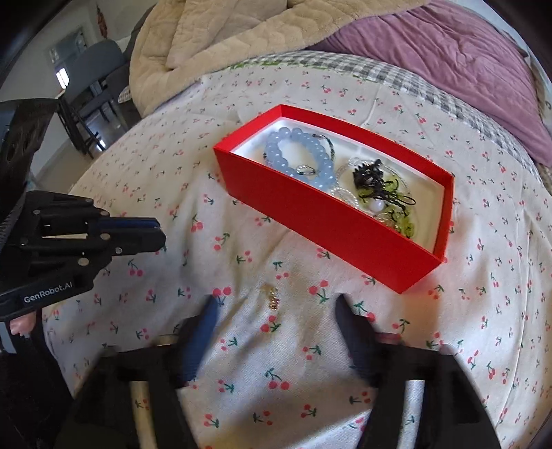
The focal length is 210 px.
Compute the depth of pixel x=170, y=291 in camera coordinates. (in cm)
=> The camera is 15.6 cm from pixel x=170, y=291.
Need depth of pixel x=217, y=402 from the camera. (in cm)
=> 11.1 cm.
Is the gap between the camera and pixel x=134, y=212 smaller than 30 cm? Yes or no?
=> Yes.
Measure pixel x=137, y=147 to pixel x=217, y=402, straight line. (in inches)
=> roughly 15.5 in
